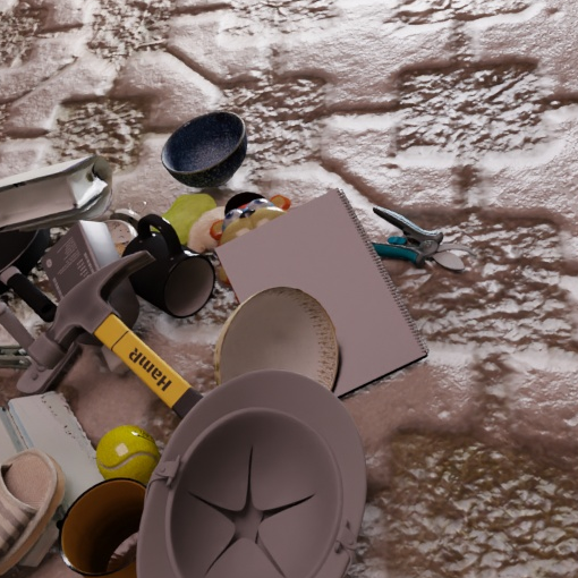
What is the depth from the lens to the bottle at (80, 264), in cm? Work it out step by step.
Edge pixels: (62, 234), (127, 369)
Real span parallel to the image plane ~ 17.4 cm
Apparent span = sqrt((127 - 62)**2 + (369 - 234)**2) = 150 px
Focal length ~ 1040 px
Depth = focal length * real span / apparent span = 1040 * 17.4 / 150 = 120.6 cm
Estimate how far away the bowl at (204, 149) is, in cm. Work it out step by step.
Edge pixels: (161, 150), (246, 150)
Real span parallel to the image plane ~ 10.9 cm
Apparent span = 246 - 161 = 85 px
Depth = focal length * real span / apparent span = 1040 * 10.9 / 85 = 133.4 cm
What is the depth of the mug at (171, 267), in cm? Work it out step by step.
Edge pixels: (134, 226), (212, 294)
Real span parallel to the image plane ~ 12.0 cm
Apparent span = sqrt((212 - 134)**2 + (294 - 226)**2) = 103 px
Depth = focal length * real span / apparent span = 1040 * 12.0 / 103 = 121.2 cm
